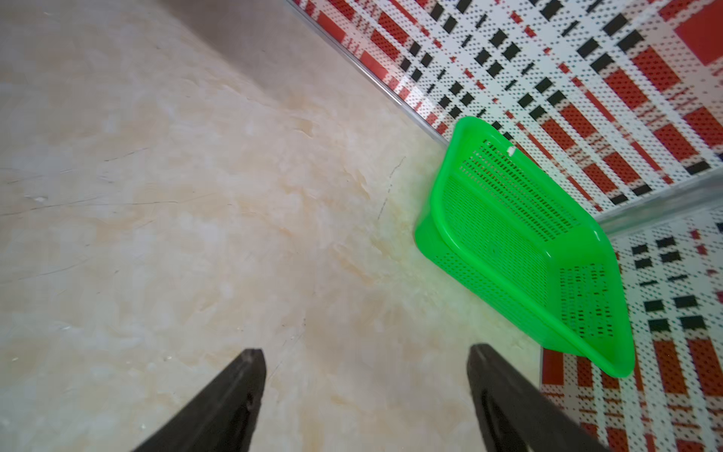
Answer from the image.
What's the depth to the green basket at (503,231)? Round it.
0.52 m
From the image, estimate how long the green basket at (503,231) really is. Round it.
0.37 m
